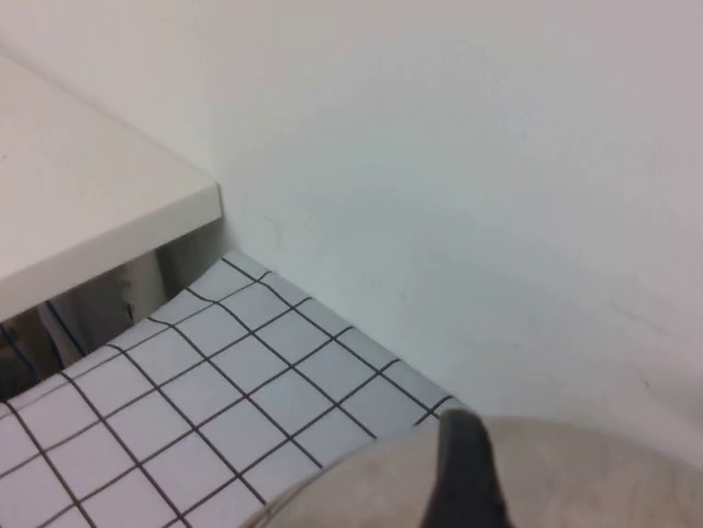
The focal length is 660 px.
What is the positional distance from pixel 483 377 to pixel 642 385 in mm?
99

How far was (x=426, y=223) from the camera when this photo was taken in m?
0.370

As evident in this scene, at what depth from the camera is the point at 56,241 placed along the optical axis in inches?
18.33

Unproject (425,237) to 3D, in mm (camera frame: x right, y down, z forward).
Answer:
(43, -23, 376)

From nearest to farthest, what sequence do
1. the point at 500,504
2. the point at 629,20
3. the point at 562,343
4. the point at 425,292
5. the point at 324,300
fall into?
the point at 500,504 < the point at 629,20 < the point at 562,343 < the point at 425,292 < the point at 324,300

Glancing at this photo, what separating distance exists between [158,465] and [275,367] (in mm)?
97

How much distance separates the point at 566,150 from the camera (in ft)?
0.941

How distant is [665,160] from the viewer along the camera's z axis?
0.258 metres

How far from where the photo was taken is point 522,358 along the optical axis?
1.191 feet

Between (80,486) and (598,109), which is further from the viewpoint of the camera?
(80,486)

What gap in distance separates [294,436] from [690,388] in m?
0.223

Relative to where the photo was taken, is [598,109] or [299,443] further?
[299,443]

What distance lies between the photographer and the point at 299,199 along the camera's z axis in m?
0.453

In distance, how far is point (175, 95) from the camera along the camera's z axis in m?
0.508

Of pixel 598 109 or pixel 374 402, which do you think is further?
pixel 374 402

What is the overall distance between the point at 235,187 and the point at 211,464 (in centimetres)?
21.1

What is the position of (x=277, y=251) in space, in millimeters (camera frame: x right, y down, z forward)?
(-55, -20, 505)

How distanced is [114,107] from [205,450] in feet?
1.106

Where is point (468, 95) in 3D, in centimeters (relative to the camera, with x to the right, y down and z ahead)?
(5.5, -8.5, 31.0)

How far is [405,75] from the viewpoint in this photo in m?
0.332

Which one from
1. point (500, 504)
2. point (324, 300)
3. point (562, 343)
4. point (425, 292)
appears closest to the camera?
point (500, 504)

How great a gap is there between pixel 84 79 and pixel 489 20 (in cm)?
44.9

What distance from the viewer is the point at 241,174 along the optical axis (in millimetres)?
493
